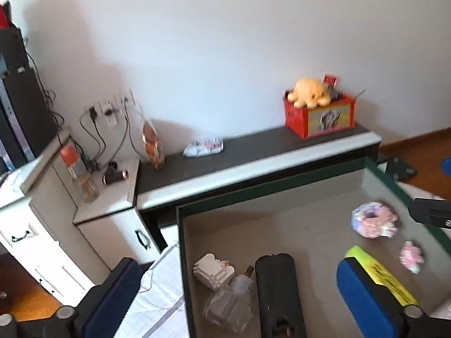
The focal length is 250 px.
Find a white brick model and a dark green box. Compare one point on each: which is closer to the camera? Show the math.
White brick model: pixel (212, 270), depth: about 25.8 cm
Dark green box: pixel (271, 192), depth: about 32.9 cm
Comparison: 25.8 < 32.9
Closer to the camera: white brick model
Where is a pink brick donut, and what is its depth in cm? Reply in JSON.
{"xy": [373, 220], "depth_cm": 27.5}
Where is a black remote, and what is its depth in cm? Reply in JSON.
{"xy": [283, 319], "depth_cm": 21.3}
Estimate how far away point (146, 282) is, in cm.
28.8
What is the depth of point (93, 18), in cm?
78.0
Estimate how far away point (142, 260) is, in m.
1.104
